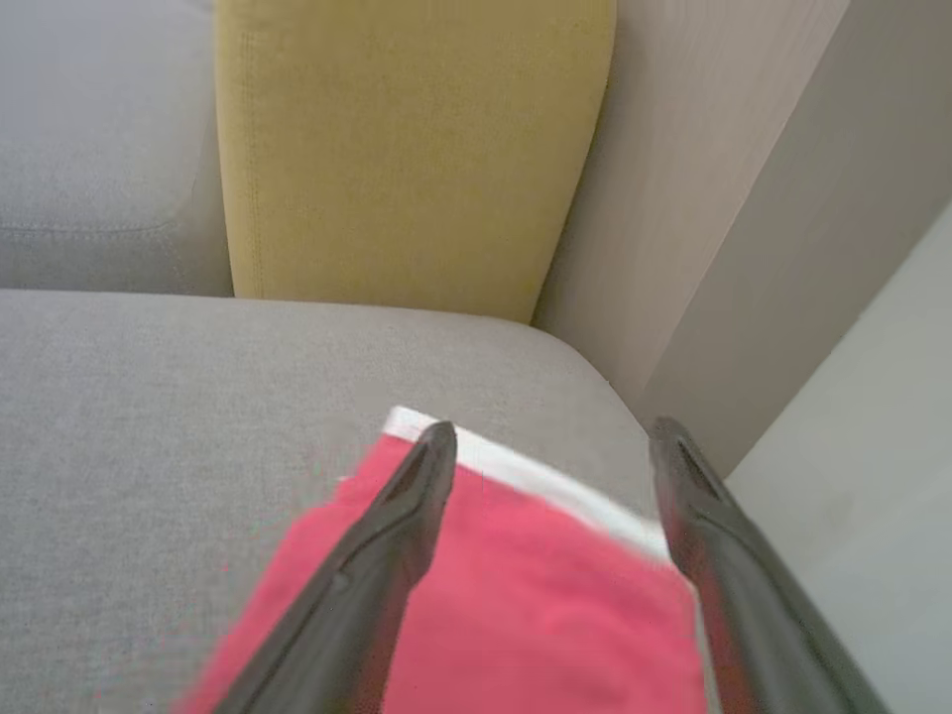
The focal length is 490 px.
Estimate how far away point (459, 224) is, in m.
0.438
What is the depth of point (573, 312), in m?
0.517
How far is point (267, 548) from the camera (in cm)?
20.4
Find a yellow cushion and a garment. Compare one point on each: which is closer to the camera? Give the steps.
Yellow cushion: pixel (408, 139), depth ≈ 37.6 cm
Garment: pixel (515, 606), depth ≈ 22.3 cm
Comparison: 22.3 < 37.6
Closer to the camera: garment
